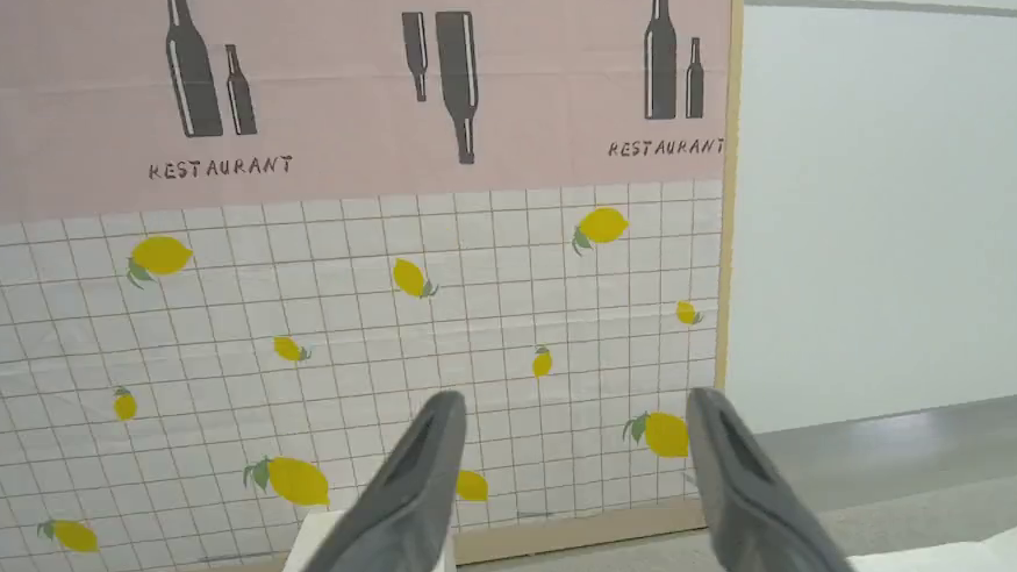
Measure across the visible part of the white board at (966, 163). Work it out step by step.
Actual size ≈ 78.3 cm
Edges: (955, 403), (974, 15)
Size in pixels = sqrt((974 - 955)^2 + (403 - 15)^2) = 388 px
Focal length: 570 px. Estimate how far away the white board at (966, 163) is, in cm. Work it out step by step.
Depth = focal length * actual size / size in pixels = 570 * 78.3 / 388 = 115.0 cm
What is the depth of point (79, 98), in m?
0.66
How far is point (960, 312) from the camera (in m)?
1.20
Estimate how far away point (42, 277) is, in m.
0.72
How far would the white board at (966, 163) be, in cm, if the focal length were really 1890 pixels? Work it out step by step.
Depth = focal length * actual size / size in pixels = 1890 * 78.3 / 388 = 381.4 cm
